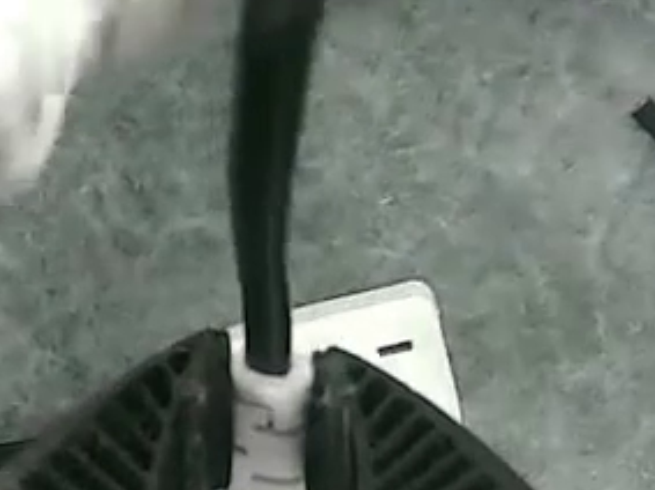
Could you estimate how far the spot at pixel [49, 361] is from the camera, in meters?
About 0.232 m.
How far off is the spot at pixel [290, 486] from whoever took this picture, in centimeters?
About 13.6 cm.
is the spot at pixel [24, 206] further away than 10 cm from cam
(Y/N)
Y.
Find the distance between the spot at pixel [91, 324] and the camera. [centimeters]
About 23.2 cm.
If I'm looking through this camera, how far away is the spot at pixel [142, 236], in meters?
About 0.232 m.
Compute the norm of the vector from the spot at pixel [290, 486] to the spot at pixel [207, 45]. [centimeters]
About 12.3 cm.
